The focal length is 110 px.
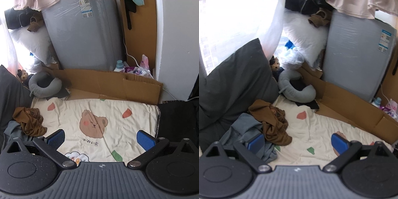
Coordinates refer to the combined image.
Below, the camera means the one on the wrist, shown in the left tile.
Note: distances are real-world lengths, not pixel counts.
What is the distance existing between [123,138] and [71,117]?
1.263 ft

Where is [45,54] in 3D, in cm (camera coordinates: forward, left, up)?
(77.5, 42.4, 35.8)

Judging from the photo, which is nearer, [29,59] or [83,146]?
[83,146]

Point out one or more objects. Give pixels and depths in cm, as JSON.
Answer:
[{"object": "crumpled brown garment", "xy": [29, 122], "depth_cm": 69.5}, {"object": "grey-blue garment", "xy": [12, 133], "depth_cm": 59.9}, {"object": "grey appliance", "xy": [82, 35], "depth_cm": 62.5}, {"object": "cream blanket", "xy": [111, 122], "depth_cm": 70.2}]

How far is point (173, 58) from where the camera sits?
0.449 metres

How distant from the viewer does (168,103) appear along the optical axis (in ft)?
1.952

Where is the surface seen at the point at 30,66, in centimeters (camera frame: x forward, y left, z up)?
(82.8, 59.5, 28.5)

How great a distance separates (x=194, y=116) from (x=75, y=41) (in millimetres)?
877

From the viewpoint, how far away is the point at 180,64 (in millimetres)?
446

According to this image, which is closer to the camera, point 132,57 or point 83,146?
point 83,146

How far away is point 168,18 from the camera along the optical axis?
1.033 ft

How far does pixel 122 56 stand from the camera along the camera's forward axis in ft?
2.935

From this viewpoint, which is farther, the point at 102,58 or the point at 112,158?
the point at 102,58

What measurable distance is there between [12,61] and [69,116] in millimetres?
687

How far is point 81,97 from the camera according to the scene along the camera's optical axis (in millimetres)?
929

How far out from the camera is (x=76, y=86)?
987mm

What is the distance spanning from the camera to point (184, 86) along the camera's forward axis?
0.521 m

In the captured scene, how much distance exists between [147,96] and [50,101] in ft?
2.351
